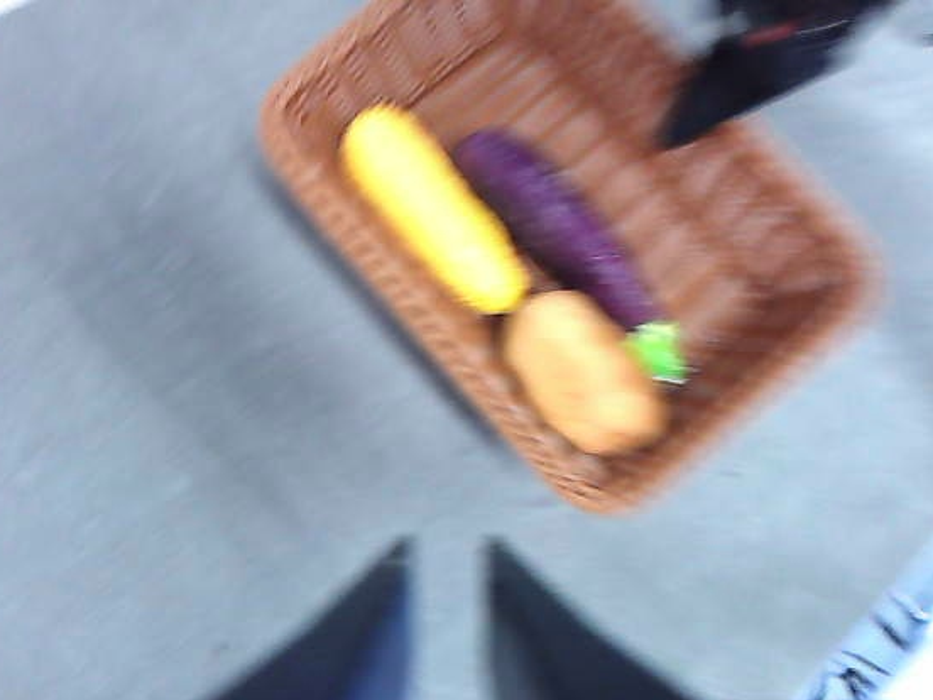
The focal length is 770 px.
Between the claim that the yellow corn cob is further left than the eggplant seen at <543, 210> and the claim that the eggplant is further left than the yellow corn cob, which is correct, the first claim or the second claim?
the first claim
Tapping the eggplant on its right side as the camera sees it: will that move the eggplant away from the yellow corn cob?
no
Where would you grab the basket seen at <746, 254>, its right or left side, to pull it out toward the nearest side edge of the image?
right
